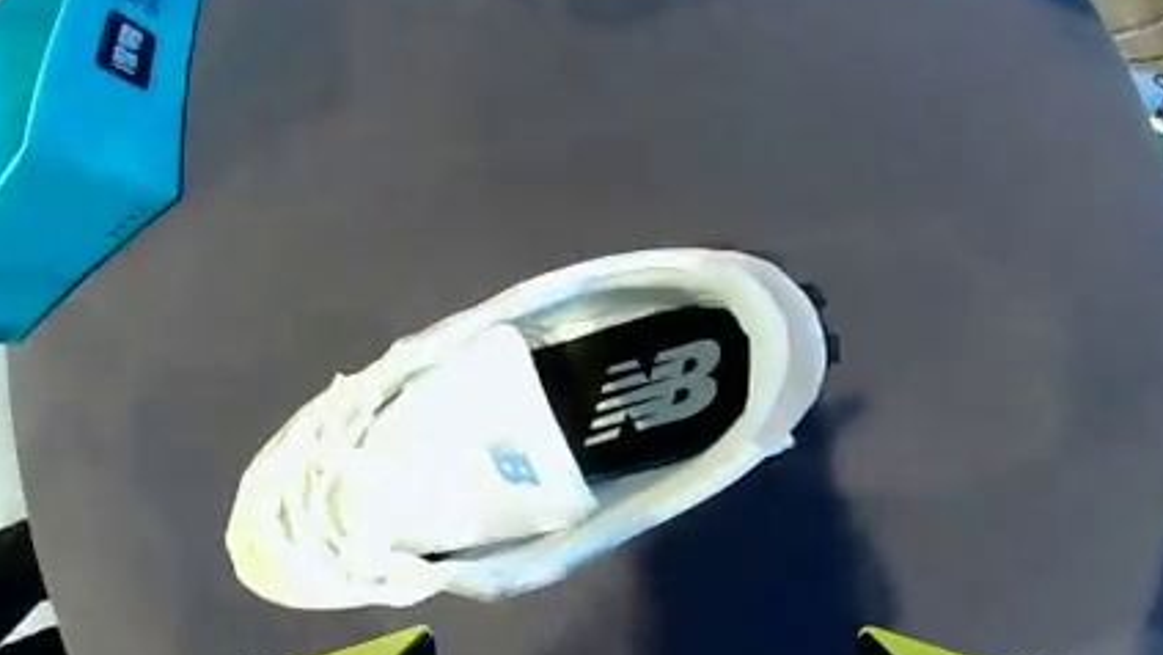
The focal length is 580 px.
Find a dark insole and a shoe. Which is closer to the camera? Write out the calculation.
Dark insole: pixel (650, 389), depth ≈ 22.2 cm
Shoe: pixel (518, 430), depth ≈ 17.8 cm
Compare the depths: 17.8 < 22.2
Answer: shoe
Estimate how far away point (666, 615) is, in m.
0.272
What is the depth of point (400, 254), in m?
0.271
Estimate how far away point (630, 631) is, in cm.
27.3
